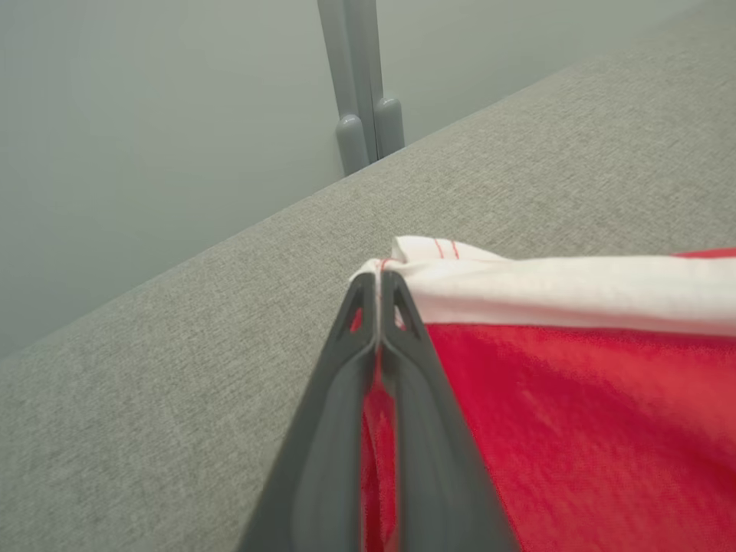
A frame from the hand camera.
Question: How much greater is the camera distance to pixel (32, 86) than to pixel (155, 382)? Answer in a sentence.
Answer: My estimate is 14.3 centimeters.

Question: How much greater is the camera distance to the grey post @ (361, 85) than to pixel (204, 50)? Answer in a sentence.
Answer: My estimate is 11.4 centimeters.

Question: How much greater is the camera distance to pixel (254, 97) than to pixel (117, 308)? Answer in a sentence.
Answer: My estimate is 21.8 centimeters.

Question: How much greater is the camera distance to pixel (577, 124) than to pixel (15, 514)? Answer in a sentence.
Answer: My estimate is 10.4 centimeters.

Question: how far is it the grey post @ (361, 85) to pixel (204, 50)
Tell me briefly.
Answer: Somewhere around 18.9 centimeters.

